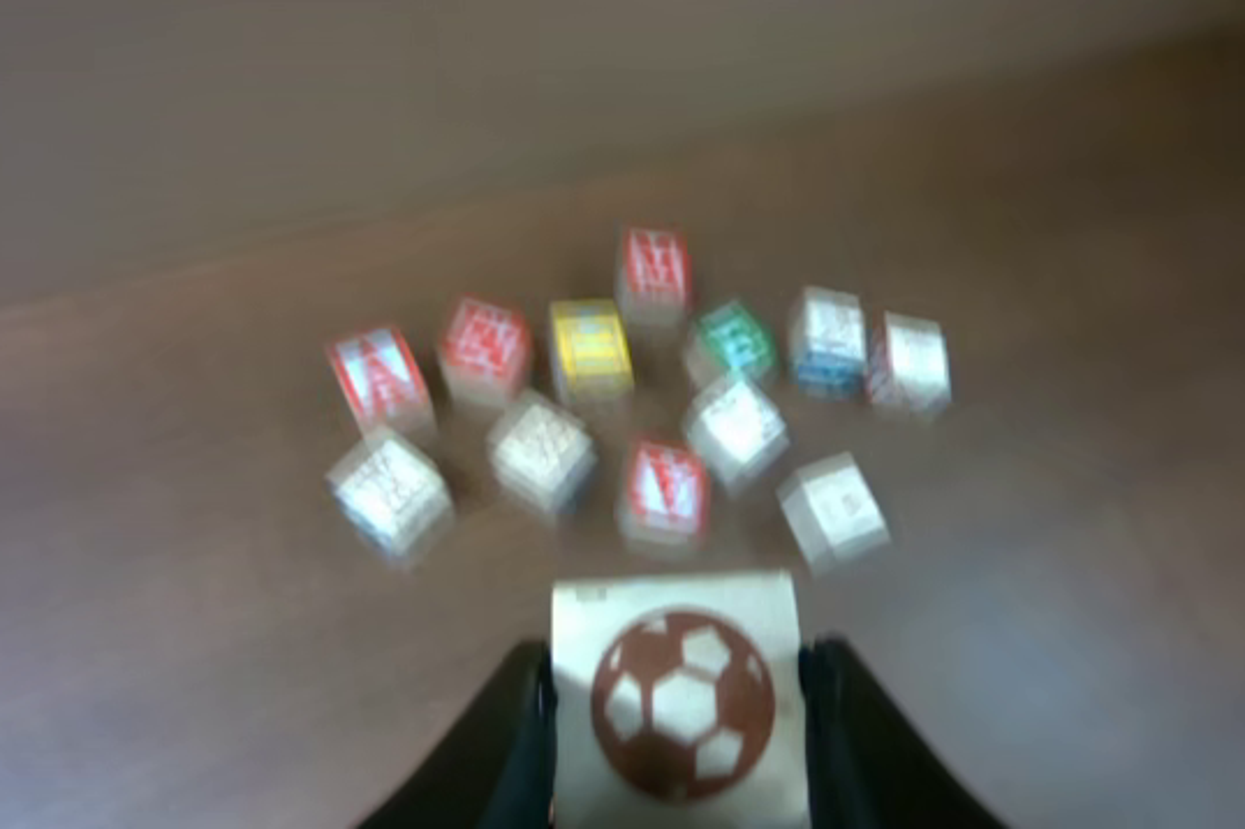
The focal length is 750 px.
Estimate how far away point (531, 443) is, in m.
0.312
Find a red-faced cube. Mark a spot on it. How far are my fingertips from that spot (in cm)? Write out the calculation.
Where the fingertips would meet: pixel (681, 680), depth ≈ 9.5 cm
Red-faced cube: pixel (484, 343), depth ≈ 32.8 cm
Forward = object depth - fingertip depth = 32.8 - 9.5 = 23.3 cm
Right of the fingertips ≈ -8.8 cm
Down from the fingertips ≈ -6.4 cm
Straight-line distance = √(forward² + right² + down²) = √(23.3² + (-8.8)² + (-6.4)²) = 25.7 cm
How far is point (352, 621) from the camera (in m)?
0.295
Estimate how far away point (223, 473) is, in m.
0.310
